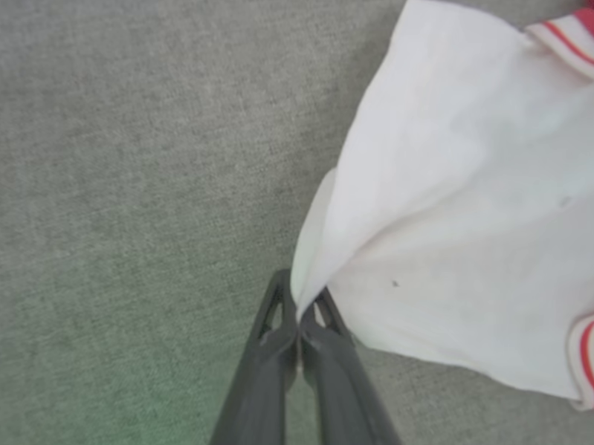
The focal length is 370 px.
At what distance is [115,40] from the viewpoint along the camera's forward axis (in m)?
0.120

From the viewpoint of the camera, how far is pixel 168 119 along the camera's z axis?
11.8 centimetres

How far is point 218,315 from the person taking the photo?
0.111 m

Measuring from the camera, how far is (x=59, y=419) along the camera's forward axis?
102 mm

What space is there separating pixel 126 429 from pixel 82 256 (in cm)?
5.1

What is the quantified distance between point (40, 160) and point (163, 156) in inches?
1.44

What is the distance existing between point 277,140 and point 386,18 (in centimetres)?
6.2

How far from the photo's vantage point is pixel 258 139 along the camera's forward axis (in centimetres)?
12.0

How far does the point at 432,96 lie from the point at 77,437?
0.477 ft

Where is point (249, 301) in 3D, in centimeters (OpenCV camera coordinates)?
(-1.5, 2.4, 11.2)

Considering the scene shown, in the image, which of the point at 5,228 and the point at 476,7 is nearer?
the point at 5,228

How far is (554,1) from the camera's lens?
0.143 metres

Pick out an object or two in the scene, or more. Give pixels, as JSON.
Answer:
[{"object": "white cloth", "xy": [494, 212]}]

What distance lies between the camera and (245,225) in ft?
0.378

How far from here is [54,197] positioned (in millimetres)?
110

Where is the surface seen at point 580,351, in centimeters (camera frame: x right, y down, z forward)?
(8.8, 4.0, 11.1)
